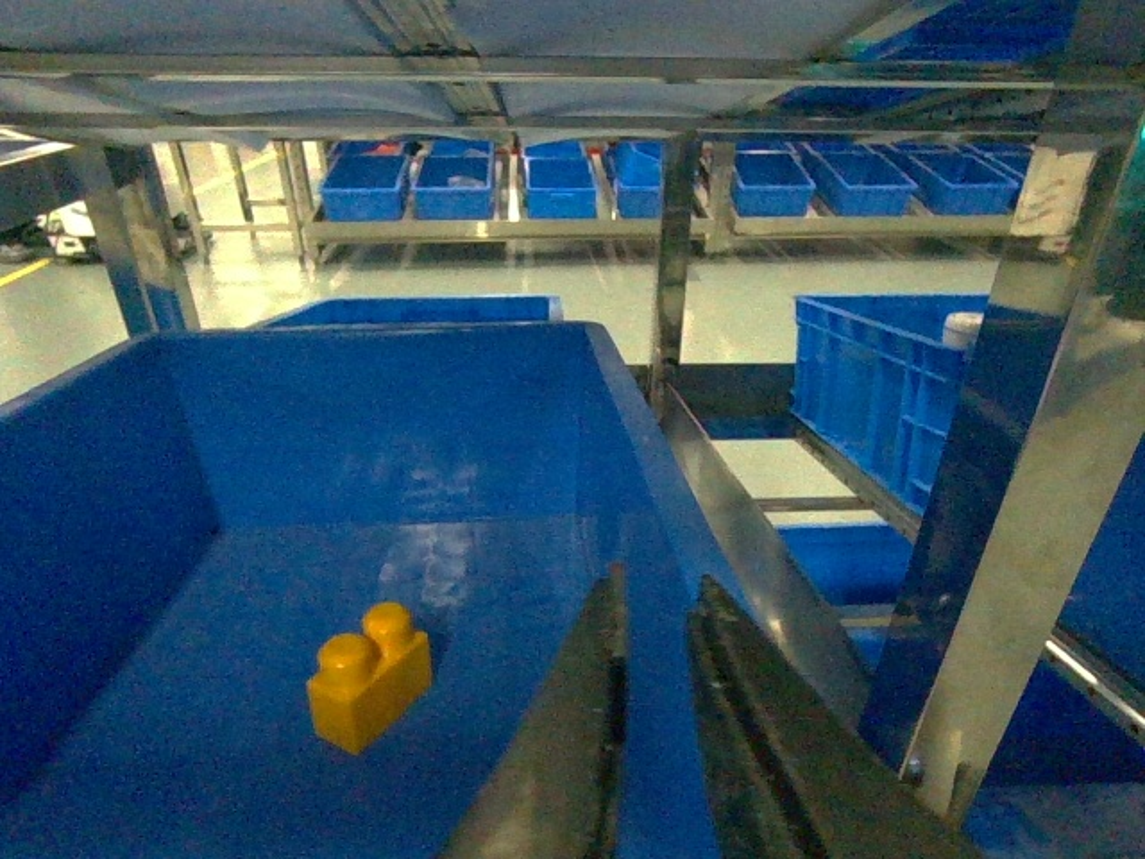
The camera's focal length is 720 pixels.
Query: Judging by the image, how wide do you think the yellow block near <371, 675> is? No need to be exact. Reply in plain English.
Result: 3 in or so.
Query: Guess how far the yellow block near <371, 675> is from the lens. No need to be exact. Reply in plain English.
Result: 15 in from the camera.
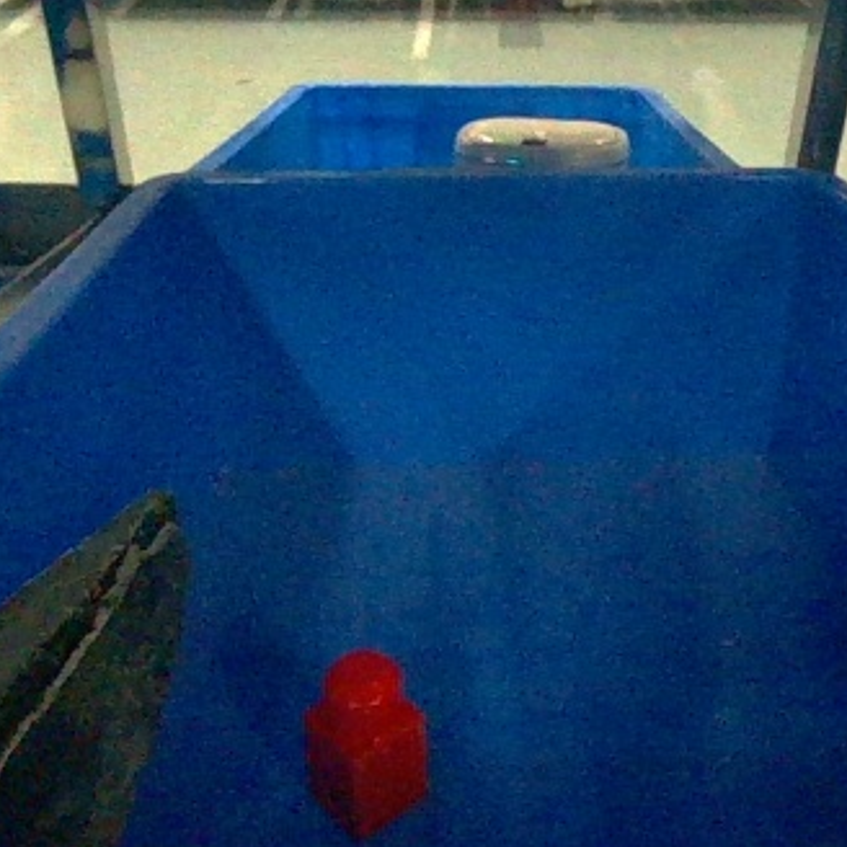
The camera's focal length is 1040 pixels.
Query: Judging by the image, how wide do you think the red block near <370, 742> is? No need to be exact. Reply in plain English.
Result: 2 in or so.
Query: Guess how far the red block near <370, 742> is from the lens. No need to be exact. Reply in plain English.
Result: 13 in from the camera.
